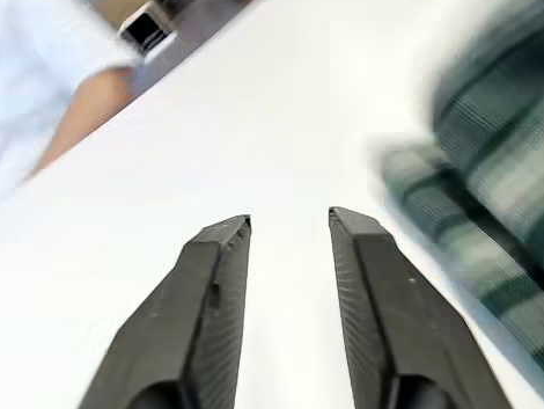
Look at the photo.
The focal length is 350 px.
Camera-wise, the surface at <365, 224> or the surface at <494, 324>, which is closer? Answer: The surface at <365, 224>, it seems.
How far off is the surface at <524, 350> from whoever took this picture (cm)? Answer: It's roughly 12.3 cm from the lens.
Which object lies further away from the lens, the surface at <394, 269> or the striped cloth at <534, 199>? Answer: I'd go with the striped cloth at <534, 199>.
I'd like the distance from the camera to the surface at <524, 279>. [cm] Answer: It's roughly 12.6 cm from the lens.
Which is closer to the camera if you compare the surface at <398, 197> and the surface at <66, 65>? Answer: The nearer one is the surface at <398, 197>.
